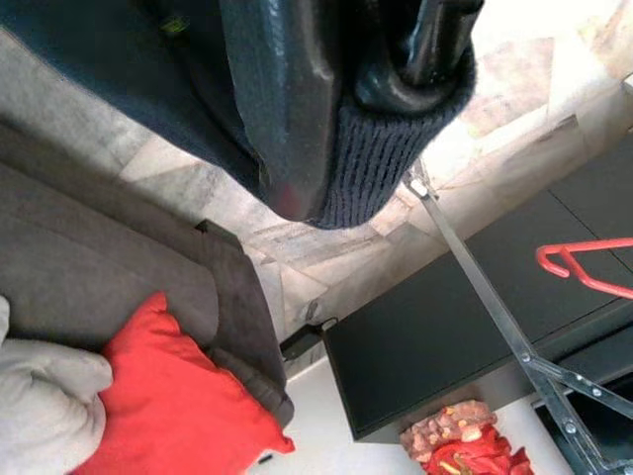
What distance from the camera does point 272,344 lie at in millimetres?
922

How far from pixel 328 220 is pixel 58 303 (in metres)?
0.622

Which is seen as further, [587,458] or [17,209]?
[17,209]

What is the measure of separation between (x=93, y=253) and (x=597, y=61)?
128.8 cm

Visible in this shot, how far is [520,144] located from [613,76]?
287 mm

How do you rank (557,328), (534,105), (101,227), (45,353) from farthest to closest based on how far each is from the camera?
(534,105) → (557,328) → (101,227) → (45,353)

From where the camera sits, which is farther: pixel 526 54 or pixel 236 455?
pixel 526 54

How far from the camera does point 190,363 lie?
64.2cm

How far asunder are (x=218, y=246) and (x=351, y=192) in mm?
945

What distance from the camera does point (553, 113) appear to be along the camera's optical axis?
114.6cm

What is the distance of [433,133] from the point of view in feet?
0.229

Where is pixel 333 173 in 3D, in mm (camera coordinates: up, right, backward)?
(13, 3, -71)

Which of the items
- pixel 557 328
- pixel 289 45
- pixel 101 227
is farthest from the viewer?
pixel 557 328

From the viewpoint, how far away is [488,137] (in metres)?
1.145

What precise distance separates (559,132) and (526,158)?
0.115 m

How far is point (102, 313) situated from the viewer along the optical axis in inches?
24.06

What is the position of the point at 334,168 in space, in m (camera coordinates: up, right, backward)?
(0.014, 0.003, -0.071)

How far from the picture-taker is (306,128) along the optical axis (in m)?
0.075

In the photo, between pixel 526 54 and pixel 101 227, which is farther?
pixel 526 54

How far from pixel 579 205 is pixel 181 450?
1.010m

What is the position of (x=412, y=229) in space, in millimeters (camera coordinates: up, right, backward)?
(54, 330, -1359)

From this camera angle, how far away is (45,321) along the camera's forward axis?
568 millimetres

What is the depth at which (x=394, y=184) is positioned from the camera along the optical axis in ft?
0.239
